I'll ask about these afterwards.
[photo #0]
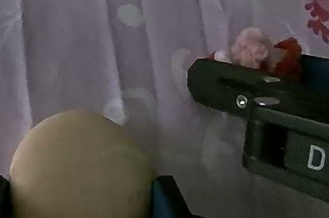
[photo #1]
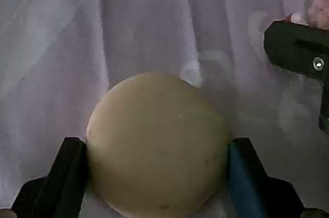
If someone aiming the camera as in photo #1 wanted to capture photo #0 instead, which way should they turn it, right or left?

right

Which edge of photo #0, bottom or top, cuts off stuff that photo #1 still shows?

bottom

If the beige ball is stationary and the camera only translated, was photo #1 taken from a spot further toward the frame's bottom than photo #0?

yes

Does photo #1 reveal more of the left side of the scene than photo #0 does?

yes

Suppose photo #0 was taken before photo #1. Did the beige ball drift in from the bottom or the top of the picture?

the bottom

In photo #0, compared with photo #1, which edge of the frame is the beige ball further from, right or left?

right

